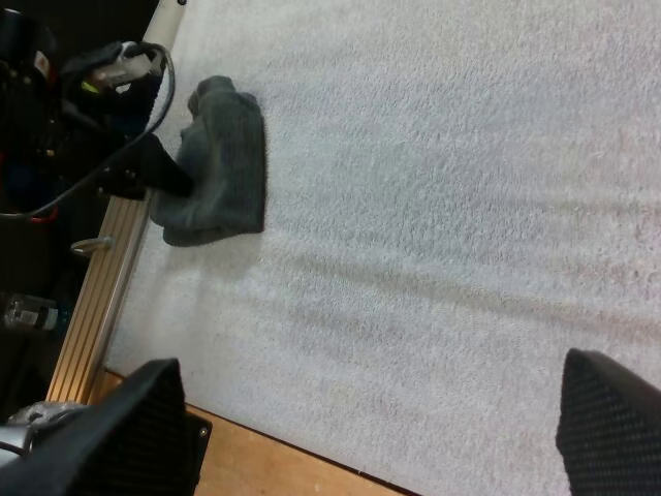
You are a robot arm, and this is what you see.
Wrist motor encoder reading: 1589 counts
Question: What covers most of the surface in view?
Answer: A pale, textured fabric

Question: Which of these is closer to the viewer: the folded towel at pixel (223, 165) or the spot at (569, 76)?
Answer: spot at (569, 76)

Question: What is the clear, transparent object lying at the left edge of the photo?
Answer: It appears to be a plastic bottle.

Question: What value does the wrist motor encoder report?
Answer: The wrist motor encoder reports 1589 counts.

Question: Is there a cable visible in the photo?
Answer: Yes, a cable is visible on the left side.

